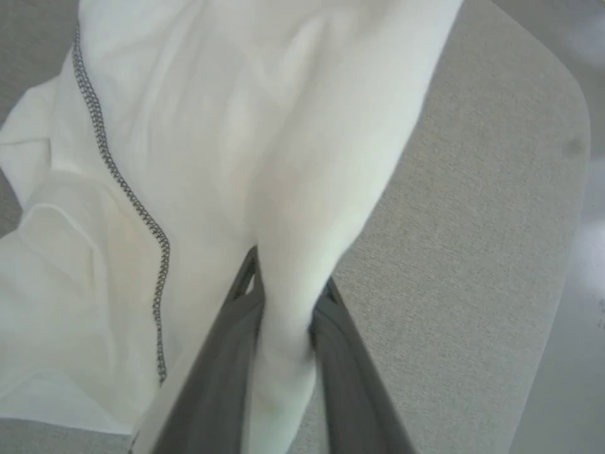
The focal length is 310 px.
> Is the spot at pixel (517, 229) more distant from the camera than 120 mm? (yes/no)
Yes.
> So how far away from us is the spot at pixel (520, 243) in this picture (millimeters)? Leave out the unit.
258
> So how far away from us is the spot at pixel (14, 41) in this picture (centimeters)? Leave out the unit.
14.0
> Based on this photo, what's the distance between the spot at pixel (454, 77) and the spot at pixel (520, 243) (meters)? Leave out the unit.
0.138
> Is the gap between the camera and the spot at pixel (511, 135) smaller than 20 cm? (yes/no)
No.
